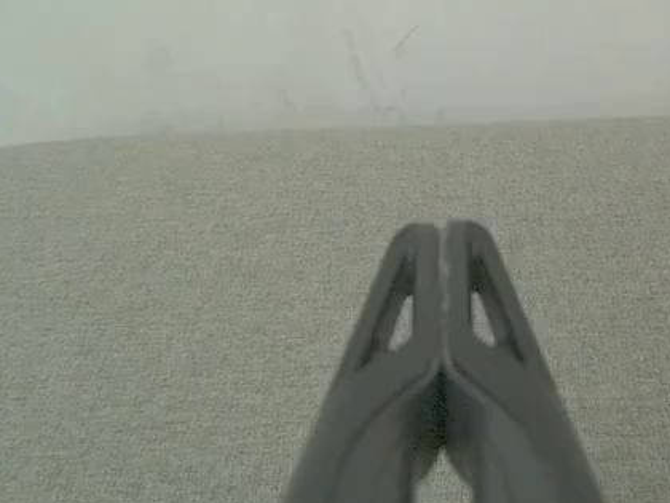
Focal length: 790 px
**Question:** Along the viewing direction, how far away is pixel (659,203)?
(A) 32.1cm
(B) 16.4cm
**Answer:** (A)

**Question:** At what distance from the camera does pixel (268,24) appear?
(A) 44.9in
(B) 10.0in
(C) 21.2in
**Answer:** (C)

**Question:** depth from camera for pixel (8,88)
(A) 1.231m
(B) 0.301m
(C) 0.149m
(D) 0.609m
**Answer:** (D)

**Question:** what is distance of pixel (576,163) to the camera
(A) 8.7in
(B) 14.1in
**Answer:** (B)

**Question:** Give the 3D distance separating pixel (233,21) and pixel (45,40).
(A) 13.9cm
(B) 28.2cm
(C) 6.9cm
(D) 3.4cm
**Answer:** (A)

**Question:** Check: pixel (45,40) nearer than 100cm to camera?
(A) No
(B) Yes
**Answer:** (B)

